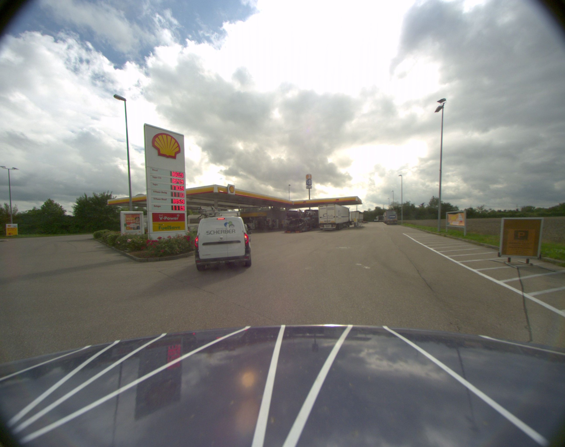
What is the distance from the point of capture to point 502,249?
20.7 feet

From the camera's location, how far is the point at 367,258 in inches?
326

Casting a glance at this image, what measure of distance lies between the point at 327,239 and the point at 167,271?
1178 cm

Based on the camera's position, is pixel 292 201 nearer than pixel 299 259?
No

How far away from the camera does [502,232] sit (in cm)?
617

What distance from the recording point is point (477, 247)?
10.8m

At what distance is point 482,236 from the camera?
13.9 meters

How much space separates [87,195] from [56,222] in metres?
8.00

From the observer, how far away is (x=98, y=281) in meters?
6.37

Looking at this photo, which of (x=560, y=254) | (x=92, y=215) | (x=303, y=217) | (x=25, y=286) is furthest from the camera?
(x=92, y=215)

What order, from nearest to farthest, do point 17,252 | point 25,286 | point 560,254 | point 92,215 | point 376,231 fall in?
point 25,286 < point 560,254 < point 17,252 < point 376,231 < point 92,215

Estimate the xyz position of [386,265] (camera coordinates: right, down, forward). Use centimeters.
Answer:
(371, 143, 716)

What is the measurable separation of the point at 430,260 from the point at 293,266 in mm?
5419

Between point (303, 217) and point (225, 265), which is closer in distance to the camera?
point (225, 265)

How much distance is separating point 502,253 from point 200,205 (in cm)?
3853

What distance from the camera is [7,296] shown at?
5.08 metres

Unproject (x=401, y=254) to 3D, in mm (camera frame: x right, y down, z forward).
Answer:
(5326, 1304, 8969)

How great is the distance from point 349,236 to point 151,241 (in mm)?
15489

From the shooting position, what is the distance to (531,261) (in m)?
6.07

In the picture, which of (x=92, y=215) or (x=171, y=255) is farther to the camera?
(x=92, y=215)

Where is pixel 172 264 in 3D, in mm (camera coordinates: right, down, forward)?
(-4980, 1745, 8912)

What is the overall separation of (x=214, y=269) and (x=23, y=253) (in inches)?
663

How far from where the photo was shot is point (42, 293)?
17.2ft
